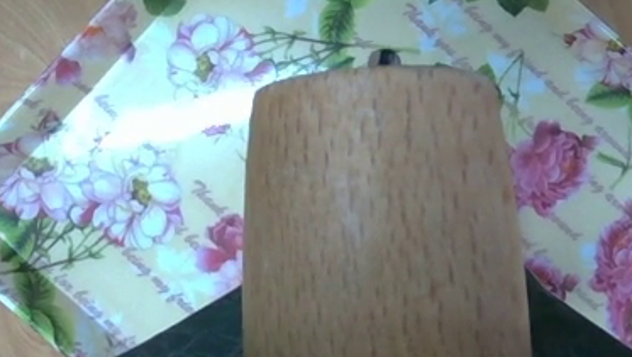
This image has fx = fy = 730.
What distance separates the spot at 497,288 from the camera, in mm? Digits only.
83
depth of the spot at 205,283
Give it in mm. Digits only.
277
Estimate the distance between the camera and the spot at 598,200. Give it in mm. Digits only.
265
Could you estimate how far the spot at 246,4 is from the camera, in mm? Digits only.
278
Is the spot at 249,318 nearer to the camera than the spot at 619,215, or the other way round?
spot at 249,318
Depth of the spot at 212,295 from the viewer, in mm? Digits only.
276
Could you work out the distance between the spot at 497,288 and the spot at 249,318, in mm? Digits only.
29
